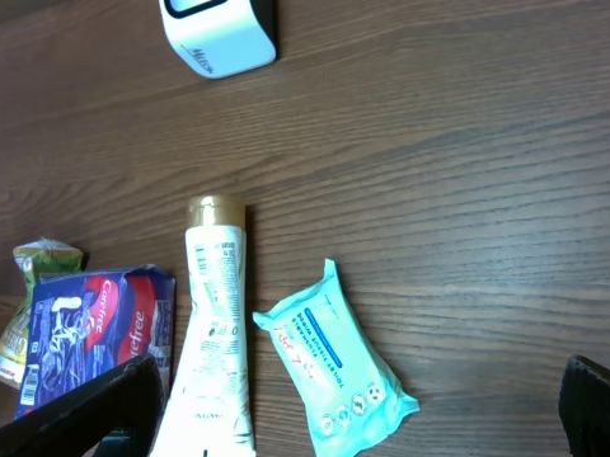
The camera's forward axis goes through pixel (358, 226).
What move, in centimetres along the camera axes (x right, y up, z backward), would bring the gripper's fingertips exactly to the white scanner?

(-12.0, 20.4, -25.8)

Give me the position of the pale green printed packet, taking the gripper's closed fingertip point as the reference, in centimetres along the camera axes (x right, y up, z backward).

(0.0, -8.4, -18.4)

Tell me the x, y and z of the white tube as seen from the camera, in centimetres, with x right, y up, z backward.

(-11.6, -15.3, -30.9)

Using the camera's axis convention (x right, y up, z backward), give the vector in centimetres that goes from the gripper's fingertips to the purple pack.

(-20.4, -4.2, -23.0)

